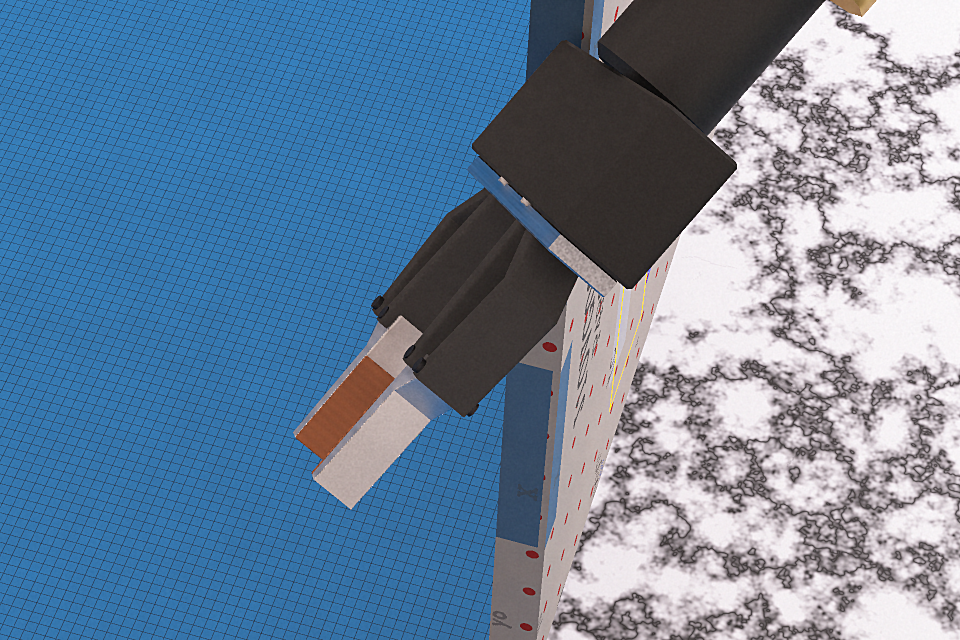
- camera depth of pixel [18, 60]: 2.62 m
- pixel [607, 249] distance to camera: 0.76 m
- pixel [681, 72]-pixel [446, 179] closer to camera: Pixel [681, 72]
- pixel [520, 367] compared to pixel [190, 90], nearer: Pixel [520, 367]
